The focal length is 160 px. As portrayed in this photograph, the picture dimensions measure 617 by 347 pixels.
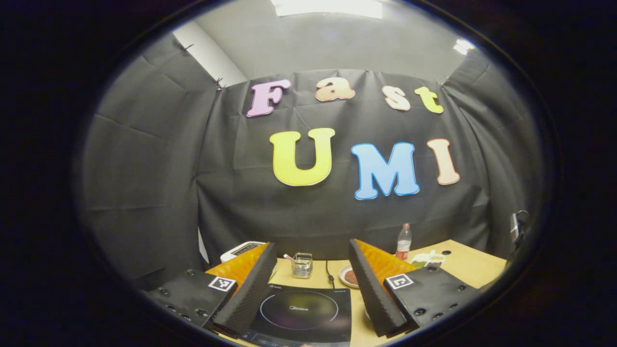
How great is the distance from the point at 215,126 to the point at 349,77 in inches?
40.68

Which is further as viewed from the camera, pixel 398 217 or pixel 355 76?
pixel 355 76

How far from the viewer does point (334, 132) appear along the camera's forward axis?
2.587ft

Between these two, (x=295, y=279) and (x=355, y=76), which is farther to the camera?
(x=355, y=76)

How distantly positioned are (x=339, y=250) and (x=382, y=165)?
54.8 centimetres

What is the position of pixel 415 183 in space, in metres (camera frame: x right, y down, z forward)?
(0.580, 0.044, 0.688)

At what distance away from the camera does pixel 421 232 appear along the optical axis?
63.1 centimetres

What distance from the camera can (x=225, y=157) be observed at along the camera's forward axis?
83.2cm

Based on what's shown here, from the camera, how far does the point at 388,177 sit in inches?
28.17

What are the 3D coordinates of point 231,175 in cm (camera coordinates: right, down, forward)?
(-43.8, -0.6, 80.4)

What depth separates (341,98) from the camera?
0.834 m

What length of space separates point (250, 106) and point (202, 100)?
0.446m

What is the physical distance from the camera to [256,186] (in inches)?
30.77

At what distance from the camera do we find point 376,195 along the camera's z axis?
0.717 meters

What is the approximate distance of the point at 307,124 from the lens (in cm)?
82.2

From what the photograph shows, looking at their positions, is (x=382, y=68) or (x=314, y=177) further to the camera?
(x=382, y=68)

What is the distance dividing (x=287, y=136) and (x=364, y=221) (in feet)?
2.136
